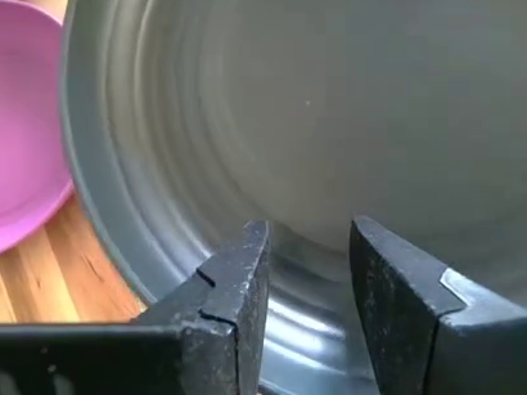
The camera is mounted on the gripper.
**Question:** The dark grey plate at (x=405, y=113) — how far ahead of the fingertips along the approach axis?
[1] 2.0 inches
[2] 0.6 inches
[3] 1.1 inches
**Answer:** [3]

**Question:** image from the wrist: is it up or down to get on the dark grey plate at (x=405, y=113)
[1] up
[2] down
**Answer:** [1]

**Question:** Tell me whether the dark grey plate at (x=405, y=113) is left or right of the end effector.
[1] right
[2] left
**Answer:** [1]

